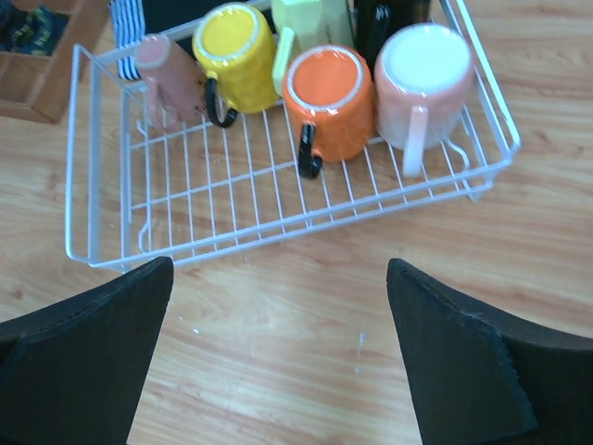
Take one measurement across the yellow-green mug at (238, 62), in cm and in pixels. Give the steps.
True size: about 7.5 cm
Edges: (204, 70), (274, 54)
Size in the image = sqrt((274 - 204)^2 + (70 - 54)^2) = 72 px
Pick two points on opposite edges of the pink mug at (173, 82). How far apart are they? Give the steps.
True size: about 10.8 cm
Edges: (160, 35), (184, 122)
Size in the image = sqrt((184 - 160)^2 + (122 - 35)^2) = 90 px
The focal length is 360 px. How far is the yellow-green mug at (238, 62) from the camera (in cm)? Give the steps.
Distance = focal length * true size / size in the image = 360 * 7.5 / 72 = 37.5 cm
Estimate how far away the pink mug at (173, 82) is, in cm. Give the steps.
Distance = focal length * true size / size in the image = 360 * 10.8 / 90 = 43.2 cm
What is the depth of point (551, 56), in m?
0.424
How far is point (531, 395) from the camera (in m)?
0.060
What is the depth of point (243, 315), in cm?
41.8
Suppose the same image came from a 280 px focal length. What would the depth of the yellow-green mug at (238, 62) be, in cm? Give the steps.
Distance = focal length * true size / size in the image = 280 * 7.5 / 72 = 29.2 cm
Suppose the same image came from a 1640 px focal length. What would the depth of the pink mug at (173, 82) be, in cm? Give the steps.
Distance = focal length * true size / size in the image = 1640 * 10.8 / 90 = 196.8 cm
